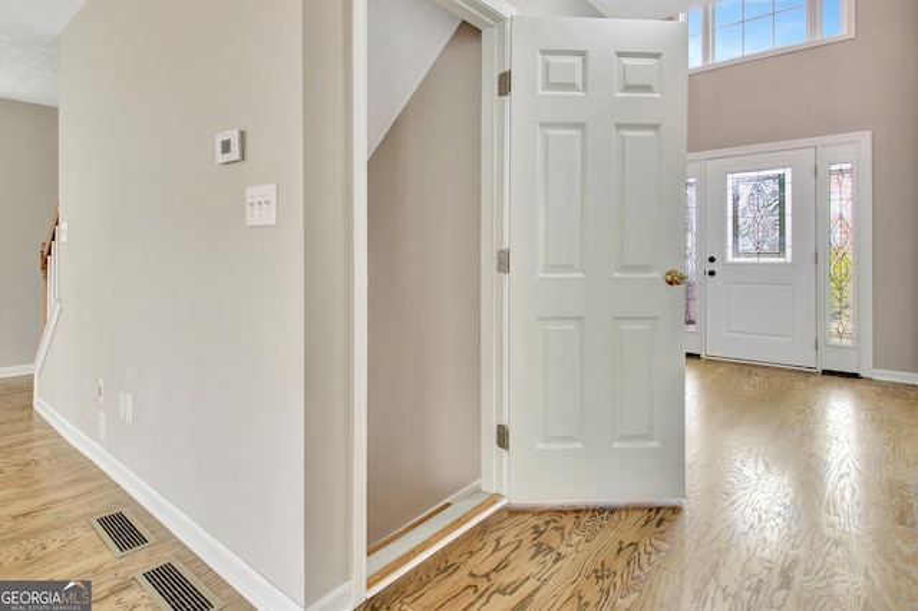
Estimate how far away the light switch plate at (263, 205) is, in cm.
144.6
